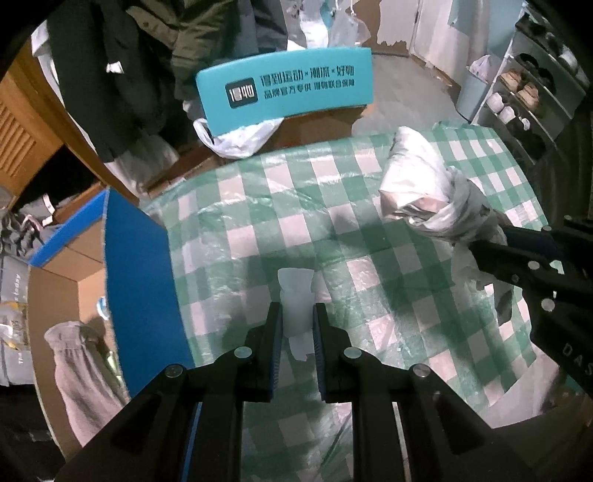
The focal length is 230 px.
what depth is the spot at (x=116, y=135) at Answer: Roughly 0.317 meters.
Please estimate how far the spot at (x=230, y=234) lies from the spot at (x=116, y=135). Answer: Looks like 0.380 meters.
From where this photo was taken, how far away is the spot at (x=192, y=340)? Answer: That's 0.205 meters.
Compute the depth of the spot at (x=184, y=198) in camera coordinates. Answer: It's about 0.259 meters away.
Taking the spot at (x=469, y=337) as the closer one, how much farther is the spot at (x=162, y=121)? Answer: Roughly 0.168 meters farther from the camera.
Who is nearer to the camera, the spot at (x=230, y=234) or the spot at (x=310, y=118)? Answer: The spot at (x=230, y=234) is closer to the camera.
